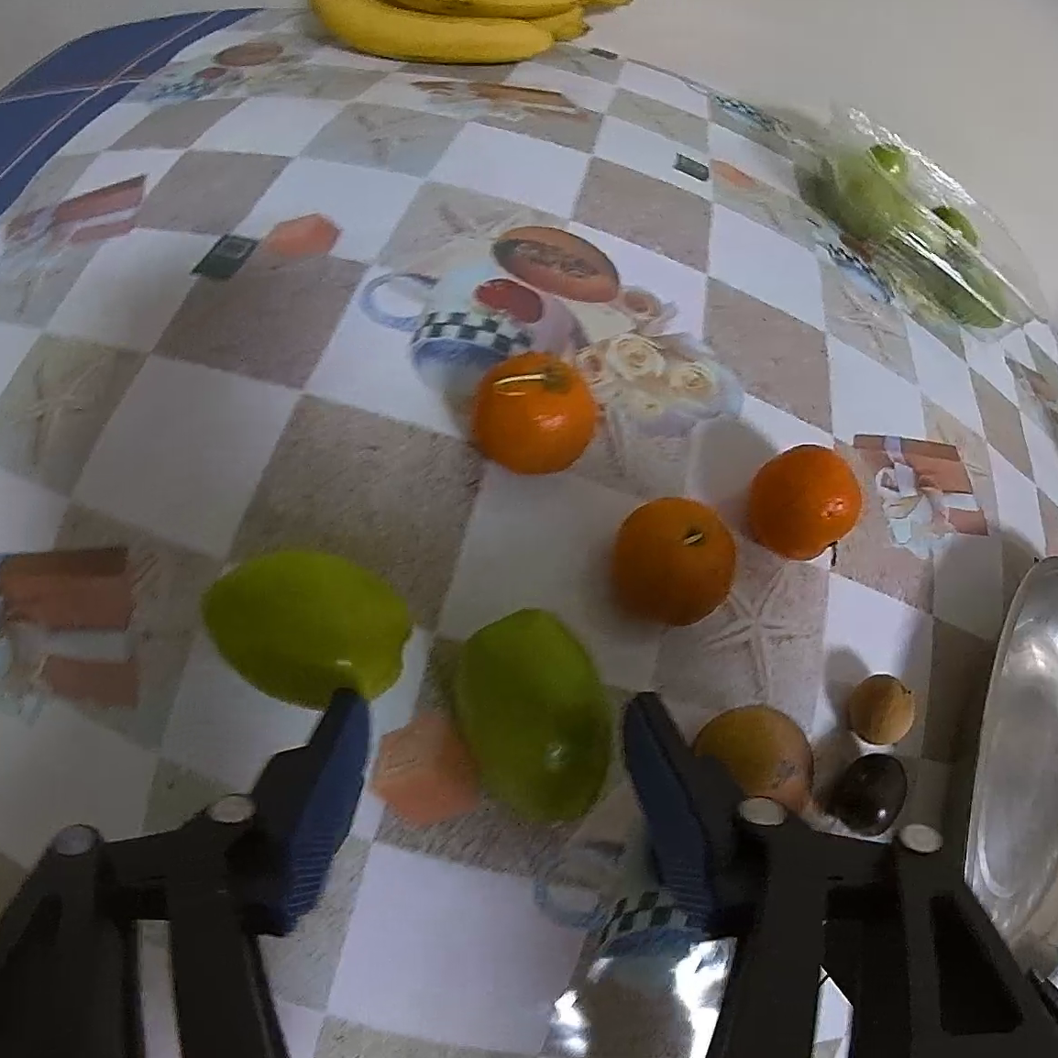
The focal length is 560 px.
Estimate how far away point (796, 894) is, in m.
0.06
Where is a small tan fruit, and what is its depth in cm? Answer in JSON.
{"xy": [881, 707], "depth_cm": 15.1}
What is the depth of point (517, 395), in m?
0.15
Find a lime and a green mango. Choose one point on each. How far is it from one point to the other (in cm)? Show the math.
Lime: pixel (534, 715), depth ≈ 12.4 cm
Green mango: pixel (305, 624), depth ≈ 12.3 cm
Difference across the image ≈ 5.6 cm
Depth difference = 12.4 - 12.3 = 0.1 cm
Total distance = sqrt(difference across the image^2 + depth difference^2) = sqrt(5.6^2 + 0.1^2) = 5.6 cm
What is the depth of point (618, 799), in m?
0.15
